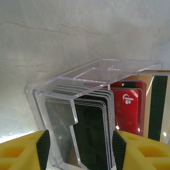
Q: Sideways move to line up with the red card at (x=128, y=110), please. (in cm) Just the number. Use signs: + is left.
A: -4.7
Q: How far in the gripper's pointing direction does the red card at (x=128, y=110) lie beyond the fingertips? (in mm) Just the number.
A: 44
